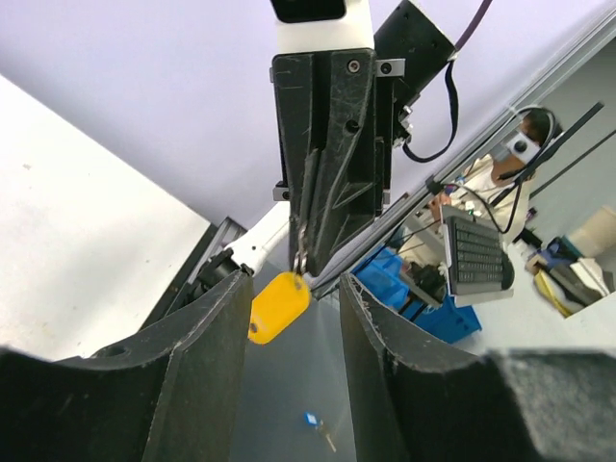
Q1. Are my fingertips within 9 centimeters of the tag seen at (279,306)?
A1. Yes

